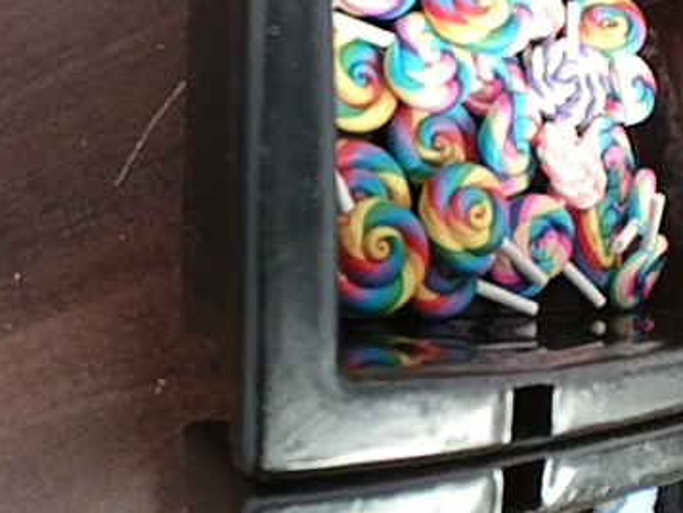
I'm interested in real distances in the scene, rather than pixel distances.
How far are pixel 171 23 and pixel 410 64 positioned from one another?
70 millimetres

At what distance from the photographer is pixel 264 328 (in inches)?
2.50

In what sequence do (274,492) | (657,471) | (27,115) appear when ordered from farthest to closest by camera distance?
(27,115) → (657,471) → (274,492)

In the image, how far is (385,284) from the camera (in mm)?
136

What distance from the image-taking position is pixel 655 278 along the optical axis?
189 millimetres

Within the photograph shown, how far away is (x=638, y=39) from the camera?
0.176 meters

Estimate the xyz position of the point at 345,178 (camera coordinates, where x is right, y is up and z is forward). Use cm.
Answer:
(0.1, 1.7, 13.8)

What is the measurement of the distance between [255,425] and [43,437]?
129 mm

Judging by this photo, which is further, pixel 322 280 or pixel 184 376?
pixel 184 376

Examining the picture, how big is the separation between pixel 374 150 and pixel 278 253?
84 millimetres

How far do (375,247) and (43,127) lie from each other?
0.316 feet

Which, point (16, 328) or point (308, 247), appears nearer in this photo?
point (308, 247)

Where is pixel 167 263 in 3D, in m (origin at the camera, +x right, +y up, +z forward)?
(-0.047, -0.002, 0.170)

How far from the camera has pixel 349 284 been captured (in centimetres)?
13.3

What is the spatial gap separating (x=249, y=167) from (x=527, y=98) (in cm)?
11.4

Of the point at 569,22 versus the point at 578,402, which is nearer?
the point at 578,402

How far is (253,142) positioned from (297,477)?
0.116ft

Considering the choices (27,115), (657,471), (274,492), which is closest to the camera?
(274,492)

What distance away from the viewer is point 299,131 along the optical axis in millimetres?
67

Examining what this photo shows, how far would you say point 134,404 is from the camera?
6.67 inches

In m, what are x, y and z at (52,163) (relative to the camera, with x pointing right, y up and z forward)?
(-0.077, 0.025, 0.160)

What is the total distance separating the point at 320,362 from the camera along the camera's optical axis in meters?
0.065

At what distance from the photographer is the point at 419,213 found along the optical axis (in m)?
0.146
